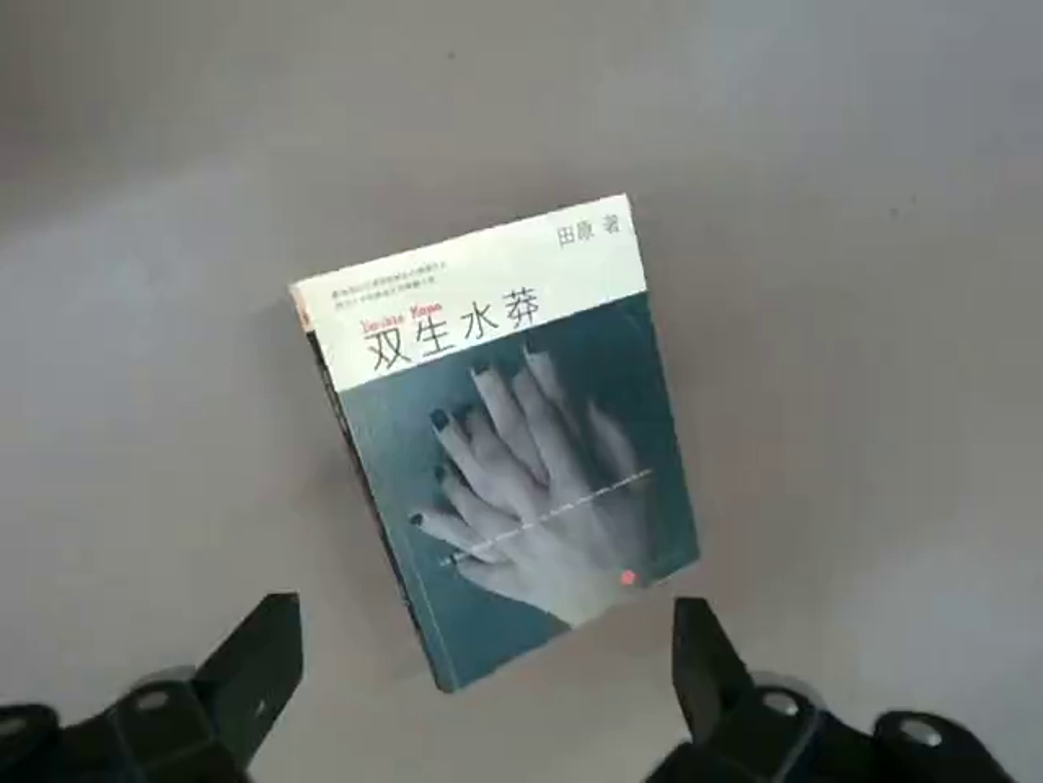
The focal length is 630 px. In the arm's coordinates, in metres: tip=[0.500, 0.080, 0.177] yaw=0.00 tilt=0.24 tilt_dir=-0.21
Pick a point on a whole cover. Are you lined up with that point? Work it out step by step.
Whole cover: at (501, 433)
Spot straight below the gripper: (438, 454)
Gap right in the picture ≈ 0.031 m
Gap up in the picture ≈ 0.007 m
Picture right, in the arm's axes = (cos(yaw), sin(yaw)) = (cos(0.00), sin(0.00)) = (1.000, 0.000)
Picture up, in the arm's axes = (-sin(yaw), cos(yaw)) = (0.000, 1.000)
Move = gap right × picture right + gap up × picture up = 0.031 × (1.000, 0.000) + 0.007 × (0.000, 1.000) = (0.031, 0.007) m
Goal = tip + move = (0.500, 0.080) + (0.031, 0.007) = (0.531, 0.087) m
Length of the move = √(0.031² + 0.007²) = 0.032 m
Lined up (within 0.02 m)? 0.032 ≥ 0.02, so no
